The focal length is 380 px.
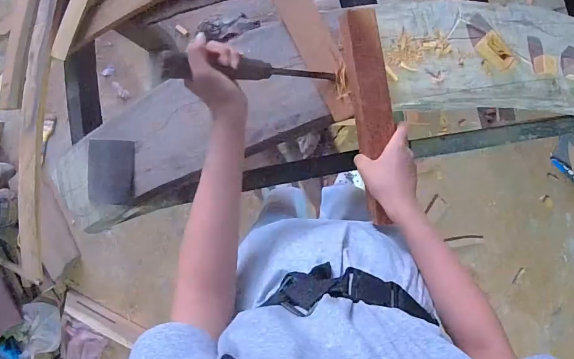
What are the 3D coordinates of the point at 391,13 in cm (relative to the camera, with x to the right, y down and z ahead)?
(15.4, -25.4, 52.3)

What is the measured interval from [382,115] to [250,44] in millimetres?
210

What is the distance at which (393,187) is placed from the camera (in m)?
0.442

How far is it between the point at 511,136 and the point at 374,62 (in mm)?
306

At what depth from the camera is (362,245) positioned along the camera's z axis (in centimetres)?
42.2

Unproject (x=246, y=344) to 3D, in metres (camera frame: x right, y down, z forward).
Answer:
(-0.033, 0.129, 0.278)

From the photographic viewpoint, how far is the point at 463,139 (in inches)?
23.48

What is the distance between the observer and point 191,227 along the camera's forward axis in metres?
0.383

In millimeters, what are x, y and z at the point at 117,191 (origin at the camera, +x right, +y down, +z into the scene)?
(-261, 16, 543)

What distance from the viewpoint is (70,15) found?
1.866 feet

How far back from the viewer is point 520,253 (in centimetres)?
121.2

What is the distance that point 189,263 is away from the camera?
1.191 feet

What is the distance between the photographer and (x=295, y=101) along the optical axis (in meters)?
0.519

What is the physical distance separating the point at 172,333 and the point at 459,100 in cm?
49.1

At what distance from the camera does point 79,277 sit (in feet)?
4.287

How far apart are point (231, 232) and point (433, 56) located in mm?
381
